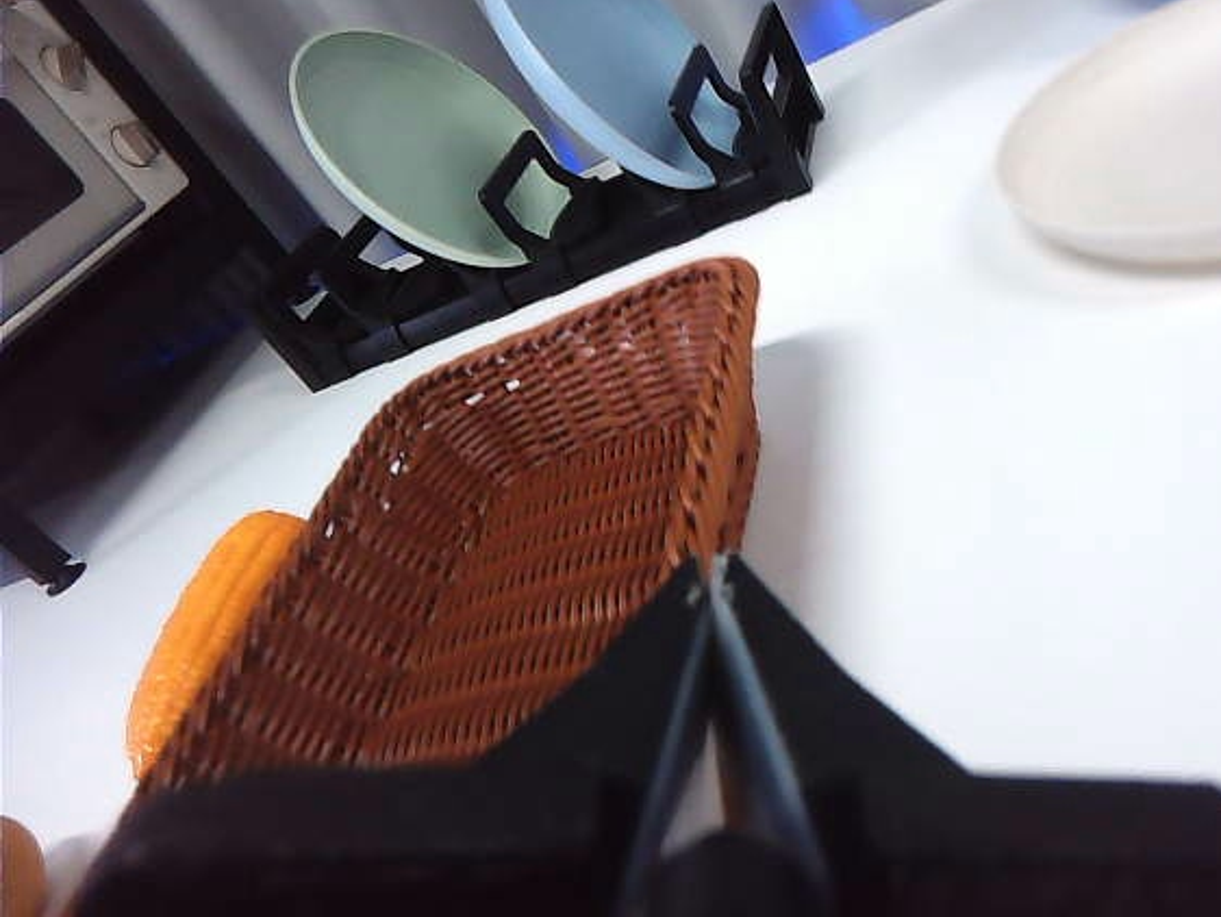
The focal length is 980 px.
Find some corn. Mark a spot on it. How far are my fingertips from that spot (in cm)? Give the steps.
Where the fingertips would meet: pixel (711, 581), depth ~ 13.4 cm
Corn: pixel (200, 624), depth ~ 41.2 cm
Forward = object depth - fingertip depth = 41.2 - 13.4 = 27.8 cm
Right of the fingertips ~ -21.4 cm
Down from the fingertips ~ 7.1 cm
Straight-line distance = sqrt(forward**2 + right**2 + down**2) = sqrt(27.8**2 + (-21.4)**2 + 7.1**2) = 35.8 cm
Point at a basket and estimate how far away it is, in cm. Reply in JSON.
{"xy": [542, 550], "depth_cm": 40.0}
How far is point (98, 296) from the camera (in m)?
0.768
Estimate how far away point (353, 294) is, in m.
0.730
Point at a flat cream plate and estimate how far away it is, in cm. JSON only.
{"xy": [1209, 148], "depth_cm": 40.2}
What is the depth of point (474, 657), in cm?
36.7
